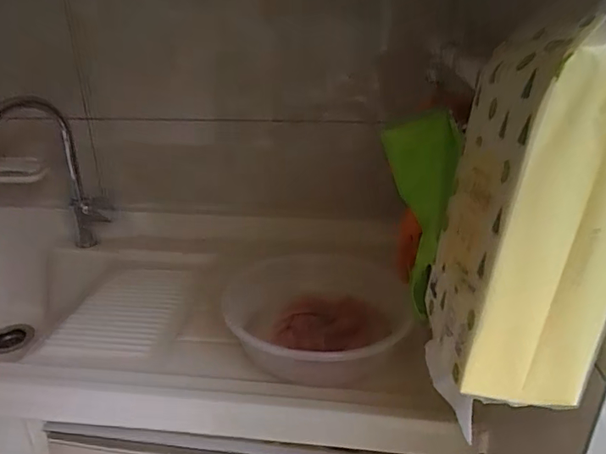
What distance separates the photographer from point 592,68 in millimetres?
306

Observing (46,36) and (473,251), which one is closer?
(473,251)

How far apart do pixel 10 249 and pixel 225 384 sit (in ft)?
2.339

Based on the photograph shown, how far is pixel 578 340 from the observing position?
35.5 centimetres

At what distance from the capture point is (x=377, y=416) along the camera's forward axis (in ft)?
2.209

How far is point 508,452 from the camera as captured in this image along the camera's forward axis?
2.183ft

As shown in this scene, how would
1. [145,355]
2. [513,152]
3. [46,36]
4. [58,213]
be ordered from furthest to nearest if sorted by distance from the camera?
[46,36], [58,213], [145,355], [513,152]

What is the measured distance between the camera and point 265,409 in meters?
0.687

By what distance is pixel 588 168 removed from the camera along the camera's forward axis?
0.325 meters

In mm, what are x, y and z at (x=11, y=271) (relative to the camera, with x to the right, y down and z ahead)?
(-674, 103, 1140)

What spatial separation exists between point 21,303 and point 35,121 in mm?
428

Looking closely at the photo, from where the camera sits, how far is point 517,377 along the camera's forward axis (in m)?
0.370

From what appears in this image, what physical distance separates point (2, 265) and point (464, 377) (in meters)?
1.111

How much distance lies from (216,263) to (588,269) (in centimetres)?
81.0

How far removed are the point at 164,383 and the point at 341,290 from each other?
0.329 meters

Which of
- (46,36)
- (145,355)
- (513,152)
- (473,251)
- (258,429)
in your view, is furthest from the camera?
(46,36)

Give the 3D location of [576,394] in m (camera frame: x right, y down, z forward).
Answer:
(0.197, 0.121, 0.370)

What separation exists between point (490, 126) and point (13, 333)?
45.62 inches

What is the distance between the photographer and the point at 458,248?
1.403 feet

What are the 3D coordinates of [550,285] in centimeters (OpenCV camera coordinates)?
(16.6, 4.0, 34.5)

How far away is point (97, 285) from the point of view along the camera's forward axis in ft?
3.608

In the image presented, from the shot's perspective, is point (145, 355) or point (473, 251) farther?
point (145, 355)
